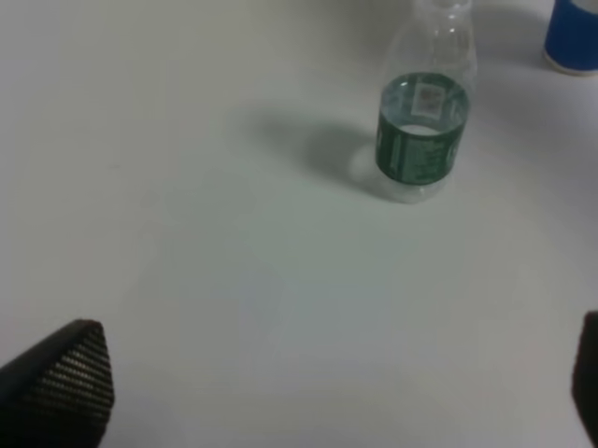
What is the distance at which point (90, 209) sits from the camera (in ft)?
1.374

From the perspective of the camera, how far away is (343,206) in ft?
1.368

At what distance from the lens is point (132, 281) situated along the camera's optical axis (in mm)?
380

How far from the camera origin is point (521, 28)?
54.3 cm

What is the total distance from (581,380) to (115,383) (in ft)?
0.264

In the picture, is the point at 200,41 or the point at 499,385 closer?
the point at 499,385

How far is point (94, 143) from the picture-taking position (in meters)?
0.459

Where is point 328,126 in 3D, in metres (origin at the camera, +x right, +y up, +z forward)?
(0.020, 0.083, 0.465)

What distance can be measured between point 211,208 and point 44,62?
0.788ft

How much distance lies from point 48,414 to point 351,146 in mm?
376

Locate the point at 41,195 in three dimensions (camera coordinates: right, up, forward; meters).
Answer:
(-0.196, 0.024, 0.427)

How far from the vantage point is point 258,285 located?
14.90 inches

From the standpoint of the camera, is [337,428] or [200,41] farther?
[200,41]

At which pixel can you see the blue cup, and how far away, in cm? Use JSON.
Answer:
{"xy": [571, 38], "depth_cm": 46.4}

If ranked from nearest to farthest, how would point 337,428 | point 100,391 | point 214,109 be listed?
point 100,391 → point 337,428 → point 214,109

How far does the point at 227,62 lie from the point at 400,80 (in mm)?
221

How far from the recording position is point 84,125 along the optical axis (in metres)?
0.472

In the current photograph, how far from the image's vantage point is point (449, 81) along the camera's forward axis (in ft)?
1.121
